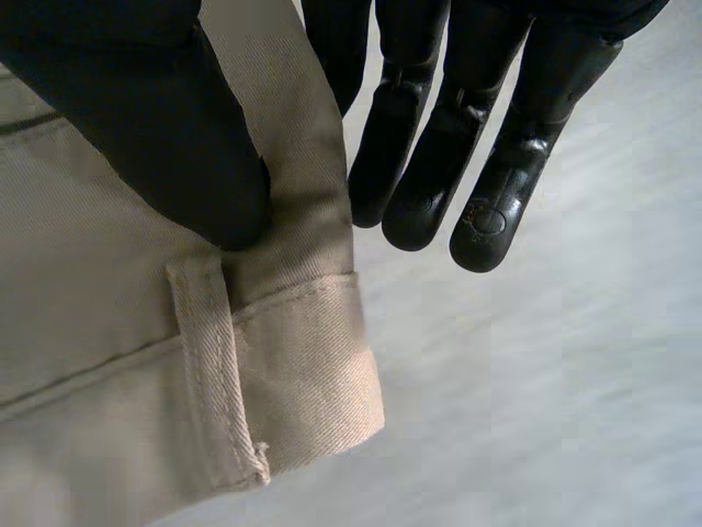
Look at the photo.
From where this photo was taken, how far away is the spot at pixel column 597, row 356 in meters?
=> 0.582 metres
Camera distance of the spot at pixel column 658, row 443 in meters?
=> 0.559 metres
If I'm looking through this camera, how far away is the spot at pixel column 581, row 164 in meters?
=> 0.658 metres
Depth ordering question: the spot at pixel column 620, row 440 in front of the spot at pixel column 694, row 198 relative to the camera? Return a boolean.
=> true
